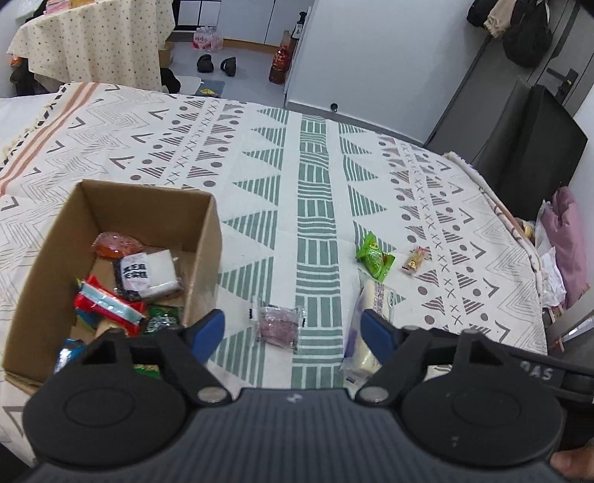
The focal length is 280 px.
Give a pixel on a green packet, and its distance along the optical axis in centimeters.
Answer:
[375, 258], 34.3 centimeters

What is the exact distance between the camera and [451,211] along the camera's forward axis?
488 millimetres

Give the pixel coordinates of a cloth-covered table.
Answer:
(100,40)

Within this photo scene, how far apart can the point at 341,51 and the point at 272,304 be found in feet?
4.690

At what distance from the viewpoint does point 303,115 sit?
57.3 centimetres

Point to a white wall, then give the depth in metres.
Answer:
[371, 55], 1.169 metres

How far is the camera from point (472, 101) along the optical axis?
1.109 metres

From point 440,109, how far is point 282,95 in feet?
3.296

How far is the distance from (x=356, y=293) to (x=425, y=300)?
4.40 inches

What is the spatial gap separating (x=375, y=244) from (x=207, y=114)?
0.419 metres

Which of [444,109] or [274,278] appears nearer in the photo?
[274,278]

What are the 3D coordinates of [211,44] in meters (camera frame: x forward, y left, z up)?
(1.843, 0.714, 1.755)

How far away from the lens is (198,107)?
20.14 inches

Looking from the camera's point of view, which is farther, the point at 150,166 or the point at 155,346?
the point at 150,166

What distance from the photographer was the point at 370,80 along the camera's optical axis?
1293mm

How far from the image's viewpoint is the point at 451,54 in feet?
3.460

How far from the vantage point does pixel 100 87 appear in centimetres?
48.4

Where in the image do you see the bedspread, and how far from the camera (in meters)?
[316,178], 0.448 meters

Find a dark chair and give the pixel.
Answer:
(535,137)

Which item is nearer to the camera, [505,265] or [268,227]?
[268,227]

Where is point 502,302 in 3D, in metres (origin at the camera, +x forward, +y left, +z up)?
(0.380, -0.370, -0.098)

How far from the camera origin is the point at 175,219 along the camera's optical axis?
0.825 ft

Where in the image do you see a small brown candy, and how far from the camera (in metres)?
(414,260), 0.374 metres
